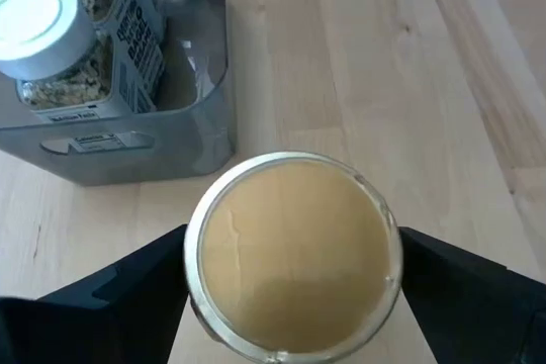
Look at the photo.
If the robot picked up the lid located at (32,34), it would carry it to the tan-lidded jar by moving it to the right in the frame.
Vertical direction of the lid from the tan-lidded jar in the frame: up
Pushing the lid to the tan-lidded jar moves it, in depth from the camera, closer
